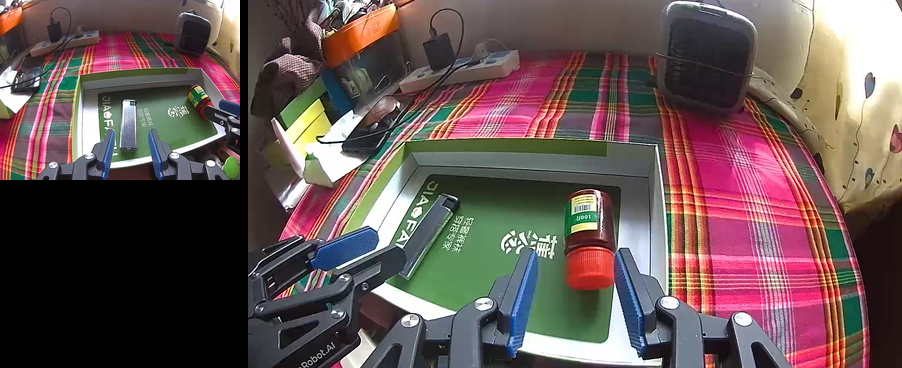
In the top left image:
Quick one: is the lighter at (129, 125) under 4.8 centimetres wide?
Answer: yes
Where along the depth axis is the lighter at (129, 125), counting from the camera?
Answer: Around 0.161 metres.
